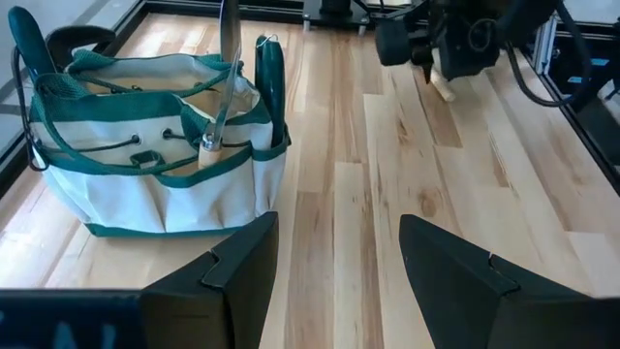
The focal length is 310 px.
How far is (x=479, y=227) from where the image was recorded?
1.148ft

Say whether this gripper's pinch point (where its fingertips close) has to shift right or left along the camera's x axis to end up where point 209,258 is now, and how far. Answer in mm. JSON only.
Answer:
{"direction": "left", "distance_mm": 34}

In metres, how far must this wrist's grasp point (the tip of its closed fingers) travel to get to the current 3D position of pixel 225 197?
0.193

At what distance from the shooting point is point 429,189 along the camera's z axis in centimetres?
37.9

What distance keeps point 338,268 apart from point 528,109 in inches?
16.32

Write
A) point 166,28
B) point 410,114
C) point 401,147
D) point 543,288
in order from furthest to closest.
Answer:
point 166,28, point 410,114, point 401,147, point 543,288

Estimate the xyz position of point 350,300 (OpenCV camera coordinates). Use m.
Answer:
(0.036, 0.114, 0.292)

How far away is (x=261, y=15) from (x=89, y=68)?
0.413m

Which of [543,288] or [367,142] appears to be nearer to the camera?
[543,288]

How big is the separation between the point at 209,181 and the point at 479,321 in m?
0.232

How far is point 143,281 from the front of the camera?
0.290m

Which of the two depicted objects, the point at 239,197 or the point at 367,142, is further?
the point at 367,142

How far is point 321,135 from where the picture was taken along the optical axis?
0.426 meters

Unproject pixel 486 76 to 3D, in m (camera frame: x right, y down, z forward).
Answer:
(0.304, -0.177, 0.542)

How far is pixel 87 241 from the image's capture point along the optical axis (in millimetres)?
311

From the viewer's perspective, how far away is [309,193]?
1.196 feet

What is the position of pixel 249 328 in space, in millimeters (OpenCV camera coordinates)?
(-15, 36, 74)

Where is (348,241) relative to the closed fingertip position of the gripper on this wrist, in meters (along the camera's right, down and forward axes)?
(0.028, 0.048, 0.220)

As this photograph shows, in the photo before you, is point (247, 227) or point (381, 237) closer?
point (247, 227)

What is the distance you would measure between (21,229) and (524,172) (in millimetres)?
581

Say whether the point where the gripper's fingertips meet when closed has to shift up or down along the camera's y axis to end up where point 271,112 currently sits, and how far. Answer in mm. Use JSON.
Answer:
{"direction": "up", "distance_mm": 73}

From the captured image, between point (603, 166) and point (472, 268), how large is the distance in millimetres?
508

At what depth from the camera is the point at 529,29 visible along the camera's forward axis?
31.3 cm

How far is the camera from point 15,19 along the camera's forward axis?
24.2 centimetres

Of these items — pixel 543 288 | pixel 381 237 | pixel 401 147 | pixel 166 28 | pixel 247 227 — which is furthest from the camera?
pixel 166 28

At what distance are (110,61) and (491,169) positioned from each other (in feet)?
1.453

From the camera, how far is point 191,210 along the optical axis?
0.280 m
